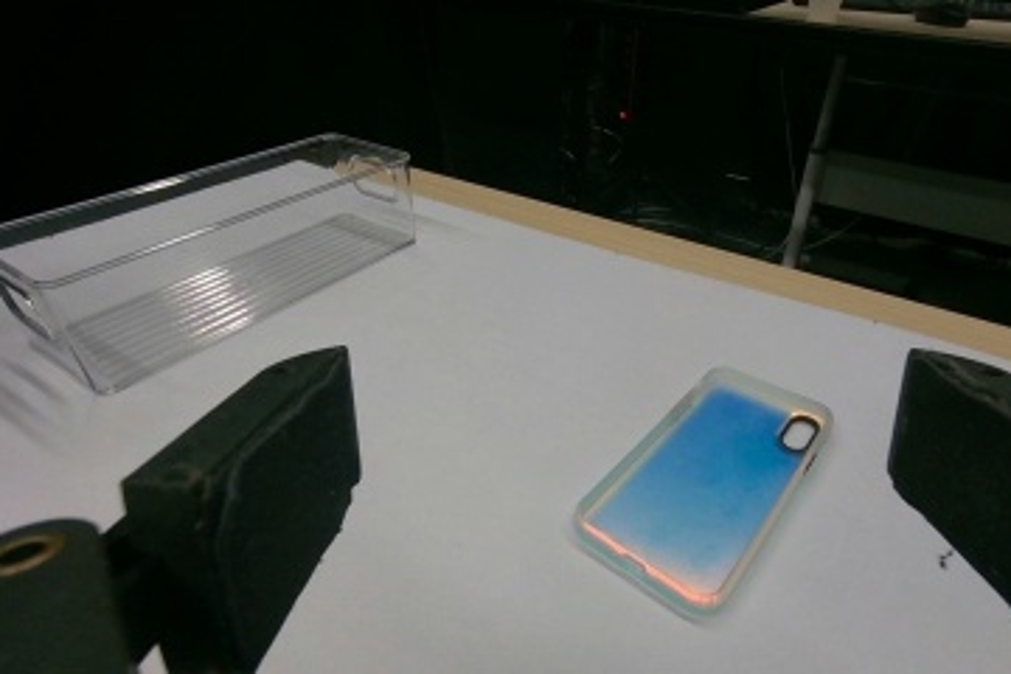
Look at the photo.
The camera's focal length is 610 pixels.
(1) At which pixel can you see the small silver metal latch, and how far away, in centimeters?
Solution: no small silver metal latch in view
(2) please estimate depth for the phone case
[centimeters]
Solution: about 29.6 cm
